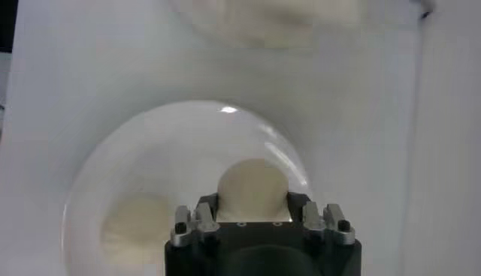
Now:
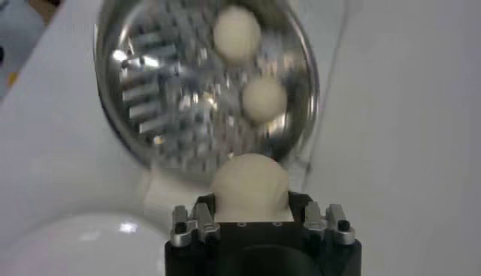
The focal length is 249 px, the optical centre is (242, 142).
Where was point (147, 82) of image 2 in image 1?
out of view
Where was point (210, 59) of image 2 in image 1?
out of view
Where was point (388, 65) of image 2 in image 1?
out of view
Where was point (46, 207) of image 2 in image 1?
[116, 113]
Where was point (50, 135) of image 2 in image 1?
[91, 23]
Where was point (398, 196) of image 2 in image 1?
out of view
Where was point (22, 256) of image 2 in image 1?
[109, 169]
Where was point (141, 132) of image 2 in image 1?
out of view
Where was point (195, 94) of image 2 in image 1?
out of view
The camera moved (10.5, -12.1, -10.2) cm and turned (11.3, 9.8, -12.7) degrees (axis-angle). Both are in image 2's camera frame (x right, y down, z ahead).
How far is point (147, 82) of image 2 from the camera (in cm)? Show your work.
Match in image 1: out of view, so can't triangulate
Depth ≈ 33.2 cm
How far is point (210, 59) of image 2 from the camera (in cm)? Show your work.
Match in image 1: out of view, so can't triangulate
Depth ≈ 37.7 cm
